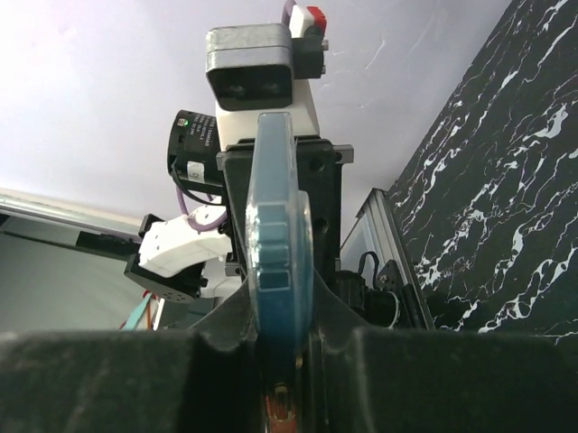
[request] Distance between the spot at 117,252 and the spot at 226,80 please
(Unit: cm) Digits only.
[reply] 86.6
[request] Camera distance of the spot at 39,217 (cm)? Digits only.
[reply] 84.4
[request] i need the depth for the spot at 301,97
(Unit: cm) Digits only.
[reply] 20.1
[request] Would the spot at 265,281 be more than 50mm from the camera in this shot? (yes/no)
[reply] yes
